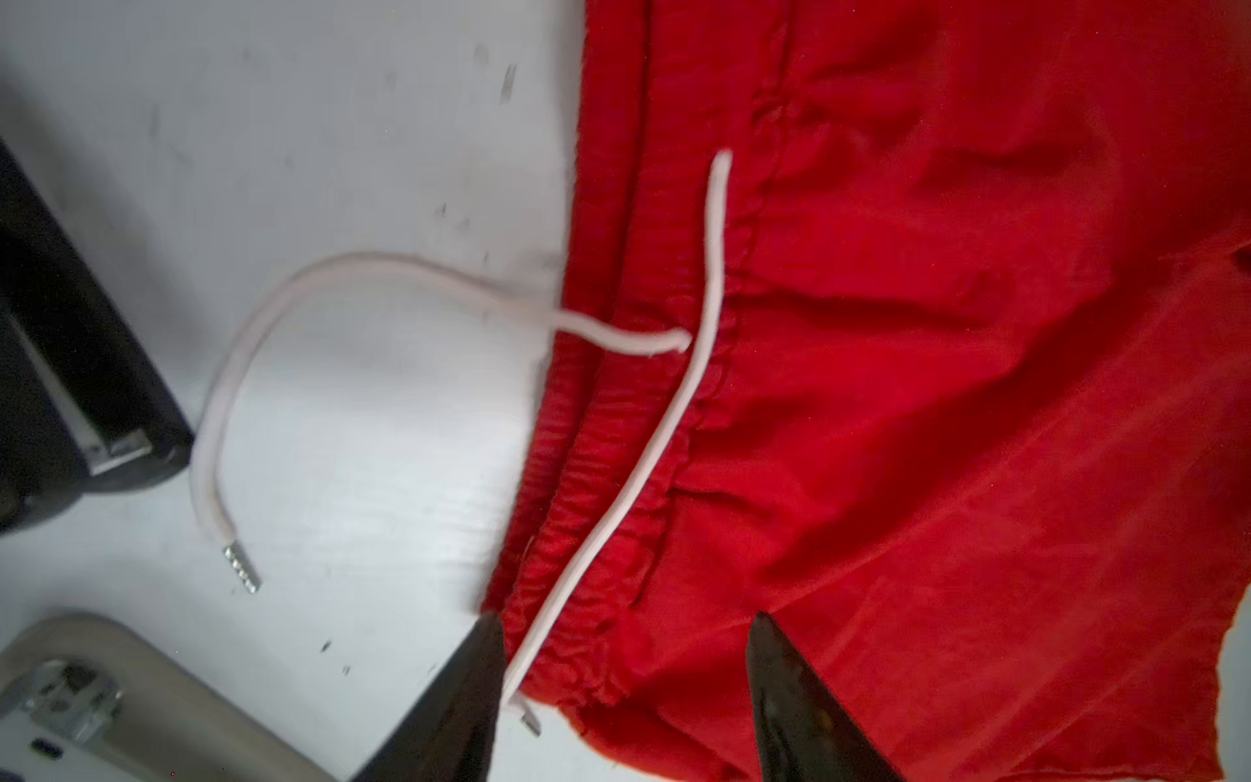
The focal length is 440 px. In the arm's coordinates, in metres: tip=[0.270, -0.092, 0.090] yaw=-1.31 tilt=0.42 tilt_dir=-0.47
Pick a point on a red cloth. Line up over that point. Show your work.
Red cloth: pixel (953, 474)
Where the gripper would land: (569, 513)
Offset right in the image ≈ 0.156 m
Offset up in the image ≈ 0.001 m
Image right, in the arm's axes = (cos(yaw), sin(yaw)) = (cos(-1.31), sin(-1.31)) = (0.258, -0.966)
Image up, in the arm's axes = (-sin(yaw), cos(yaw)) = (0.966, 0.258)
Move = offset right × image right + offset up × image up = 0.156 × (0.258, -0.966) + 0.001 × (0.966, 0.258) = (0.041, -0.150) m
New position = tip + move = (0.270, -0.092) + (0.041, -0.150) = (0.311, -0.242) m
Length of the move = √(0.041² + (-0.150)²) = 0.156 m
Lined up already (within 0.02 m)? 0.156 ≥ 0.02, so no
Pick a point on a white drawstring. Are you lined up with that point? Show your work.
White drawstring: pixel (388, 264)
Where the gripper would land: (569, 513)
Offset right in the image ≈ -0.054 m
Offset up in the image ≈ 0.078 m
Image right, in the arm's axes = (cos(yaw), sin(yaw)) = (cos(-1.31), sin(-1.31)) = (0.258, -0.966)
Image up, in the arm's axes = (-sin(yaw), cos(yaw)) = (0.966, 0.258)
Move = offset right × image right + offset up × image up = -0.054 × (0.258, -0.966) + 0.078 × (0.966, 0.258) = (0.061, 0.072) m
New position = tip + move = (0.270, -0.092) + (0.061, 0.072) = (0.331, -0.020) m
Length of the move = √(0.061² + 0.072²) = 0.094 m
Lined up (within 0.02 m)? 0.094 ≥ 0.02, so no
